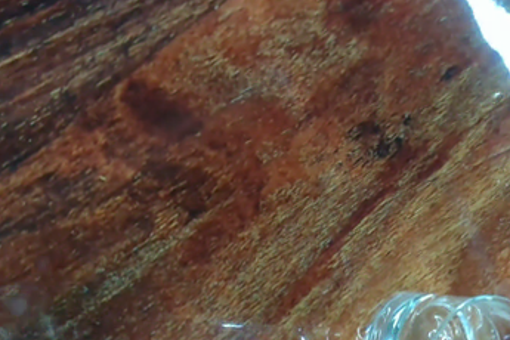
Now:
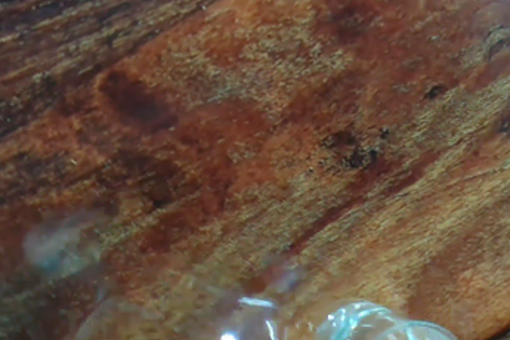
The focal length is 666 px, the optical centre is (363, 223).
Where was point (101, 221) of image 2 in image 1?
[137, 237]
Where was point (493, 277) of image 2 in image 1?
out of view
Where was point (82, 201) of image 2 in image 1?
[115, 219]
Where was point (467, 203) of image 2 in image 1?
[495, 181]
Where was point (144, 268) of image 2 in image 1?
[187, 282]
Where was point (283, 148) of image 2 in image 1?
[310, 144]
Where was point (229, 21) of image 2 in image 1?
[243, 19]
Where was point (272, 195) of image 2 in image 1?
[306, 193]
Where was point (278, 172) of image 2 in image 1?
[309, 168]
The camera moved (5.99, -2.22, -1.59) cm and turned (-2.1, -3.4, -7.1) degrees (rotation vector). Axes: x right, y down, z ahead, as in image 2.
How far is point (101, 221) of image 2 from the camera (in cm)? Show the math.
Match in image 1: (137, 237)
Lens distortion: small
Corrected for the turn = (137, 237) rotated by (2.1, 3.4, 7.1) degrees = (182, 187)
Parallax in x = 182 - 101 = 81 px
Pixels from centre = 182 - 363 = -181 px
Depth = (focal length * move right - pixels from centre * move ahead) / parallax = (666 * 5.99 - (-181) * (-1.59)) / 81 = (3989.34 - 287.79) / 81 = 3701.55 / 81 = 45.7 cm
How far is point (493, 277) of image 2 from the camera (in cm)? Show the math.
Match in image 1: out of view, so can't triangulate
Depth by eye ~ 57.4 cm
